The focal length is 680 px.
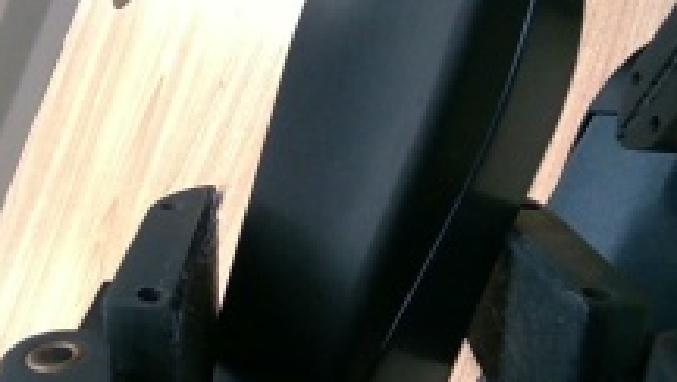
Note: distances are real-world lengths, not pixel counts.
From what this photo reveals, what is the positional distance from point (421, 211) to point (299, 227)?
1.5cm

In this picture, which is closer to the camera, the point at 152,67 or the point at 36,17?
the point at 152,67

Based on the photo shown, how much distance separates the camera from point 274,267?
7.9cm

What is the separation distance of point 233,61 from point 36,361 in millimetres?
257

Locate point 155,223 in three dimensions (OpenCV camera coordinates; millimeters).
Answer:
(-24, 4, 88)

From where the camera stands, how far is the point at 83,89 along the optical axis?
0.439 metres

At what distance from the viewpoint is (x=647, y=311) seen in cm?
7.2

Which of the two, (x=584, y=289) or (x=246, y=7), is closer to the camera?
(x=584, y=289)

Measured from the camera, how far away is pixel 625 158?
15.1cm

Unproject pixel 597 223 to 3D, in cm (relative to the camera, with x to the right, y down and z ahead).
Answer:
(5.5, 0.7, 15.2)

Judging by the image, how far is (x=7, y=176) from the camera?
1.389 m

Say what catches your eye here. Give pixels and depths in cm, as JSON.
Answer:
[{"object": "smooth black curved case", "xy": [409, 64], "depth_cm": 7.1}]

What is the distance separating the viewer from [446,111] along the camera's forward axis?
69 millimetres

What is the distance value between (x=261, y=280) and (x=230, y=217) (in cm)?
19.9

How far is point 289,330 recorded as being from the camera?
7.6cm

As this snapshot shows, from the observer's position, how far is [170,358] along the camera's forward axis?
7.0 centimetres

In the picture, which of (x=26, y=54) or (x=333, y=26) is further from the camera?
(x=26, y=54)
